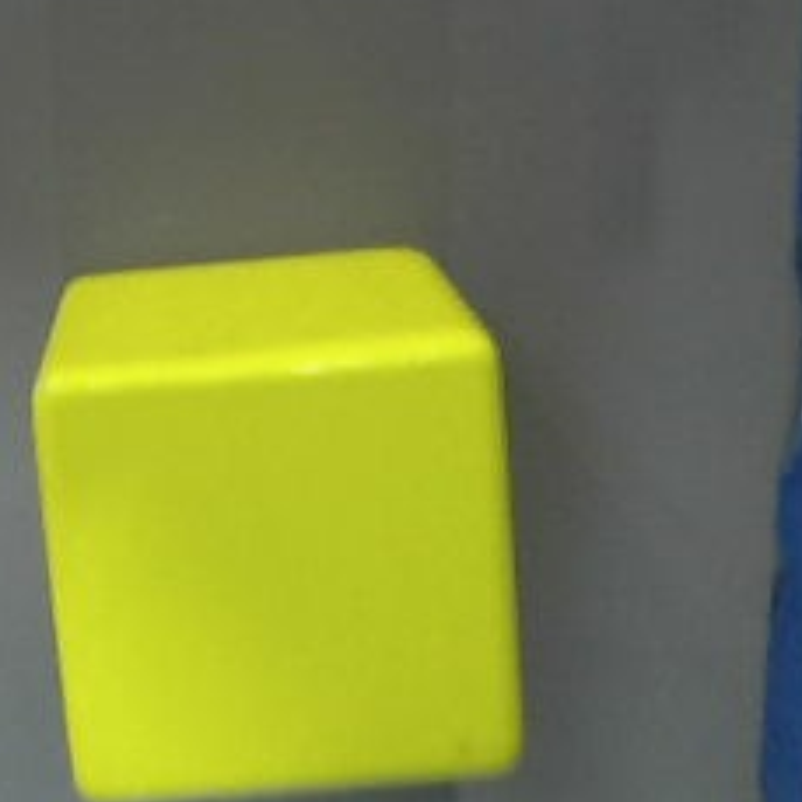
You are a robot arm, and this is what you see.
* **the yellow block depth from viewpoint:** 17.2 centimetres
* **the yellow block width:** 4.9 centimetres
